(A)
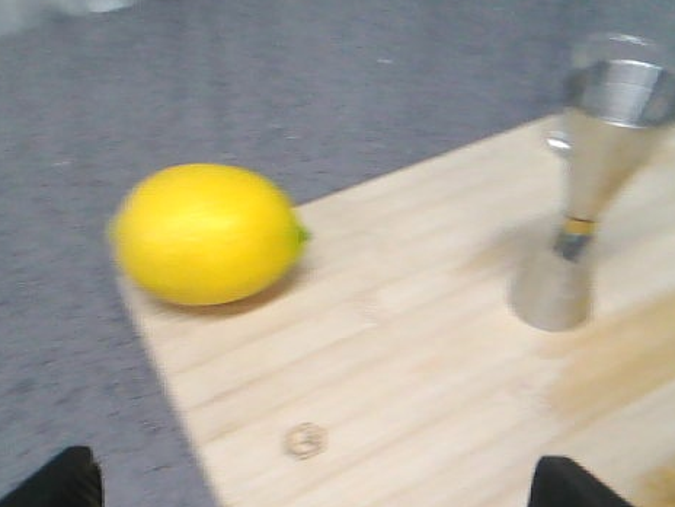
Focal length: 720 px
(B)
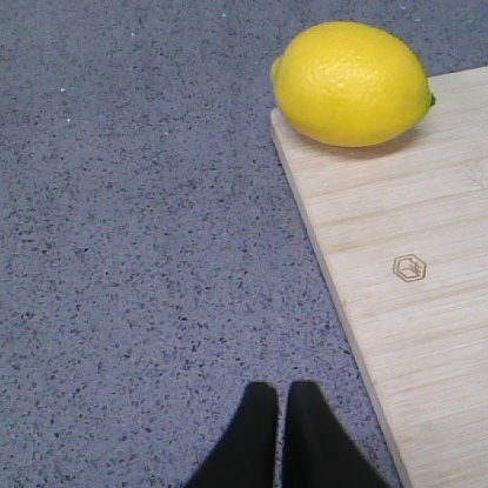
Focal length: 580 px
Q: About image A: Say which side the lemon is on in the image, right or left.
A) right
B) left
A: B)
